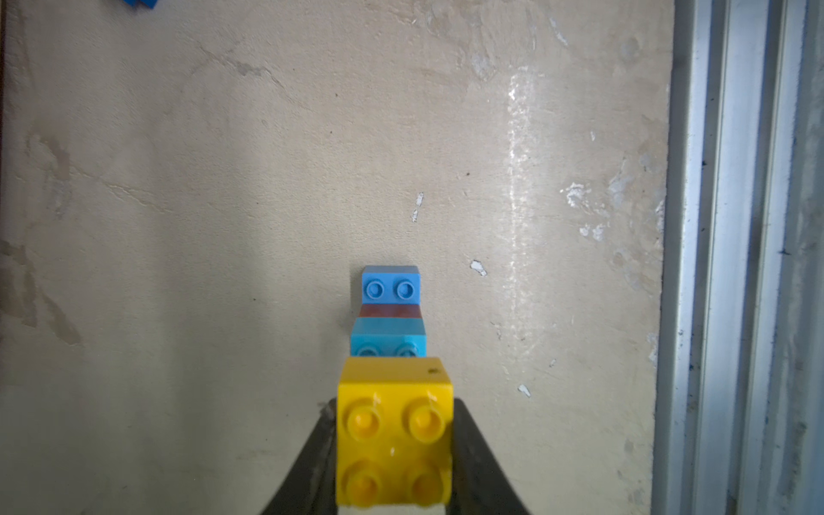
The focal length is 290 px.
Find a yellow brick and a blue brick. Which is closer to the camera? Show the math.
Yellow brick: at (396, 404), depth ~ 7.3 cm
Blue brick: at (390, 285), depth ~ 14.9 cm
Comparison: 7.3 < 14.9
Closer: yellow brick
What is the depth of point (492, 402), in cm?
17.9
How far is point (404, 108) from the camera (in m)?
0.159
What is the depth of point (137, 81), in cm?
15.5
